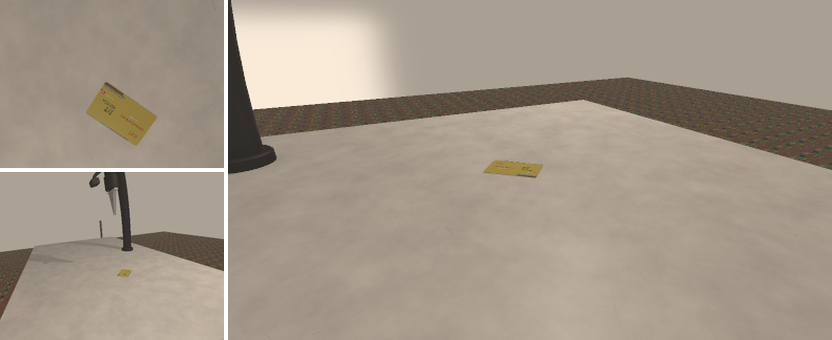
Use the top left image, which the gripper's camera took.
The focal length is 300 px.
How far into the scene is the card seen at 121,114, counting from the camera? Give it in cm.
42.7 cm
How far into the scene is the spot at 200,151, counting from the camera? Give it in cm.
41.0 cm
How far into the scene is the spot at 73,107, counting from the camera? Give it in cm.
44.1 cm
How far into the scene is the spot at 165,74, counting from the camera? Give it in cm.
40.7 cm
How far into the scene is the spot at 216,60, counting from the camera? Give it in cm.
38.9 cm
